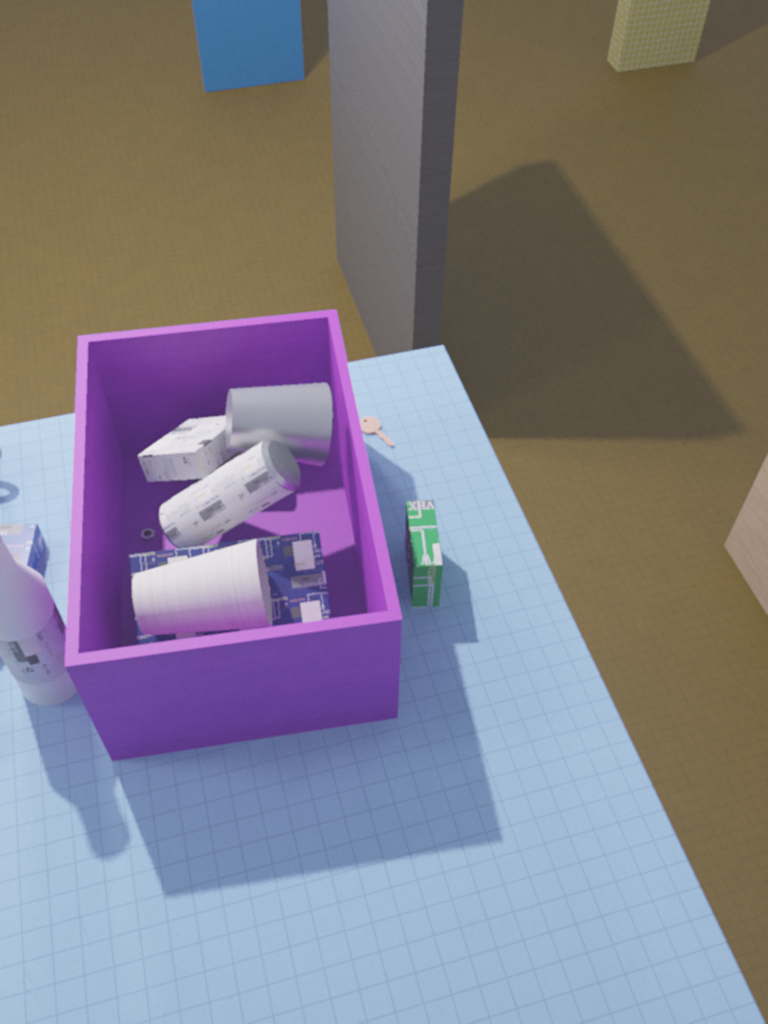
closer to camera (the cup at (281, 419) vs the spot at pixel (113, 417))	the cup at (281, 419)
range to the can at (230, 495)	87 cm
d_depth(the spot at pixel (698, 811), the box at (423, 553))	84 cm
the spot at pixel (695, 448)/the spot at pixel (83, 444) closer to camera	the spot at pixel (83, 444)
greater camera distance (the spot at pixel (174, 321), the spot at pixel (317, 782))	the spot at pixel (174, 321)
